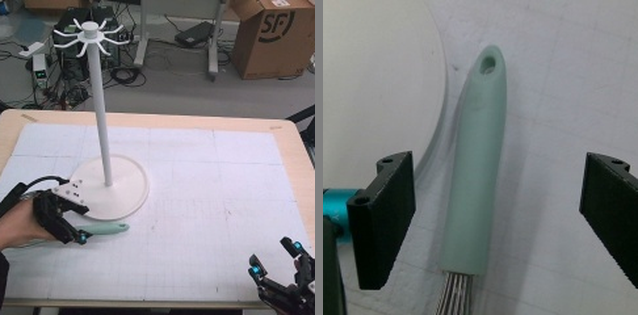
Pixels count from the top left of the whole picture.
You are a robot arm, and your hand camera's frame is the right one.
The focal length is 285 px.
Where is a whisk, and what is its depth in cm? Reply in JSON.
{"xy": [474, 163], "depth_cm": 14.2}
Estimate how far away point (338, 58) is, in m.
0.161
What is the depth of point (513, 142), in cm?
16.6
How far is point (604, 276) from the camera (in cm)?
14.8
